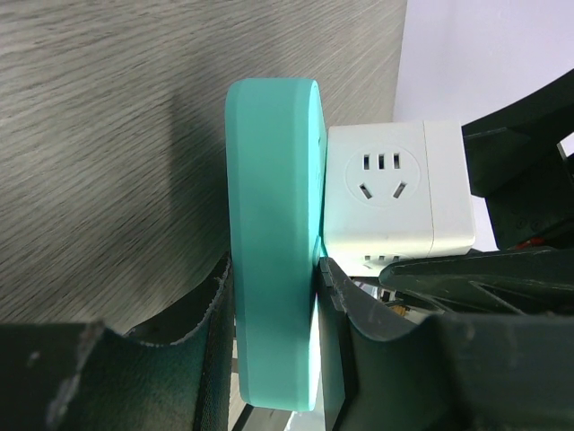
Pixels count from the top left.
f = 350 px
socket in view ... yes
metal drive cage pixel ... can't see any metal drive cage
